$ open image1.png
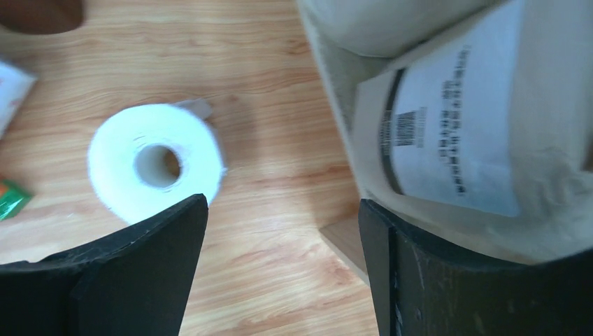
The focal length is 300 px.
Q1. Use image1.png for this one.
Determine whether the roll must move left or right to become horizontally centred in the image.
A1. right

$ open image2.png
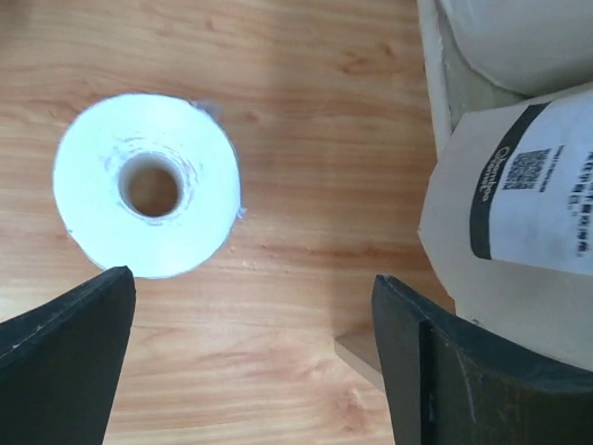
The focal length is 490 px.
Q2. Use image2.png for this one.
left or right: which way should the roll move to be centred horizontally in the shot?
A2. right

